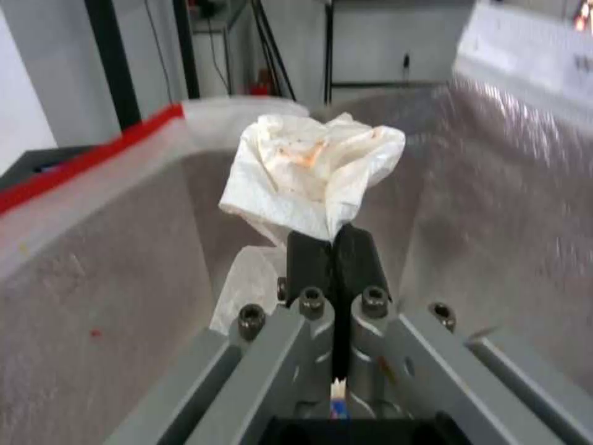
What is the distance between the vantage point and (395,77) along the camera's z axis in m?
3.094

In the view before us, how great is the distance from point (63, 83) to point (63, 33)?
81 millimetres

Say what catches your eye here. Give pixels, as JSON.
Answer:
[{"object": "crumpled white tissue", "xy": [312, 176]}]

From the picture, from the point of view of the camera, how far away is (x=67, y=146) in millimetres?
673

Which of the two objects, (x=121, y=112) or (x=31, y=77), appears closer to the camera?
(x=31, y=77)

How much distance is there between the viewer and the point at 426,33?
2.916 m

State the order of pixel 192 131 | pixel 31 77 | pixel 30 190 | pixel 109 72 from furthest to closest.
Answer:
pixel 109 72 → pixel 31 77 → pixel 192 131 → pixel 30 190

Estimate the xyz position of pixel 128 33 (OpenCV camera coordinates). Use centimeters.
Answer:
(-50.0, -41.4, 88.2)

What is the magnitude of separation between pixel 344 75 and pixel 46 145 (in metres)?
2.809

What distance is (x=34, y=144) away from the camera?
2.102 ft

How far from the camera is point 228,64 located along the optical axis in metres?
1.741

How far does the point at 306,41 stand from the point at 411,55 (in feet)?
3.515

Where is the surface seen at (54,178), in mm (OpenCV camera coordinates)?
(-129, -17, 158)

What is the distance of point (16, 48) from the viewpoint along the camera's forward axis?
1.832ft

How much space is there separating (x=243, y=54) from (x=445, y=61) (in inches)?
80.85

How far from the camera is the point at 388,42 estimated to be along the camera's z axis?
294.5cm

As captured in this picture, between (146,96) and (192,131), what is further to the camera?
(146,96)

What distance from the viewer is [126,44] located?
2.864 ft
